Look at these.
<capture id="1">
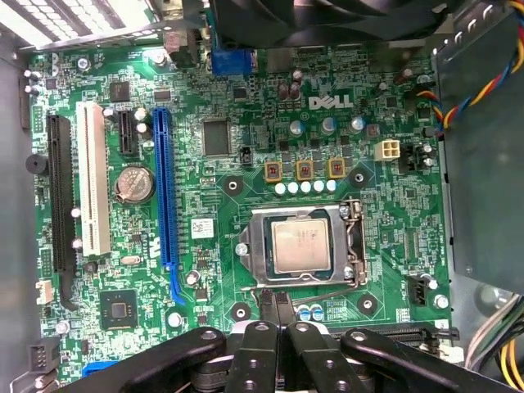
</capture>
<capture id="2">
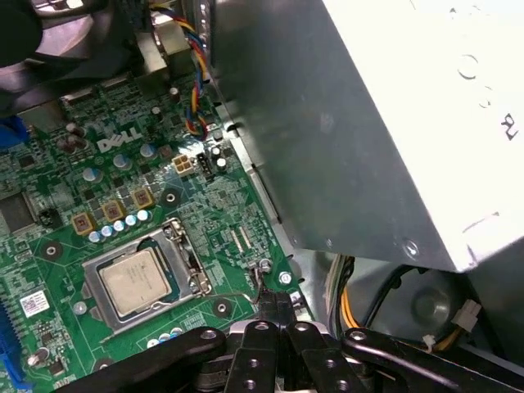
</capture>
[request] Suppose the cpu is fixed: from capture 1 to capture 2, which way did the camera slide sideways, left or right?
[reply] right
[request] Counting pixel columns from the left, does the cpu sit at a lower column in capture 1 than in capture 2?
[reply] no
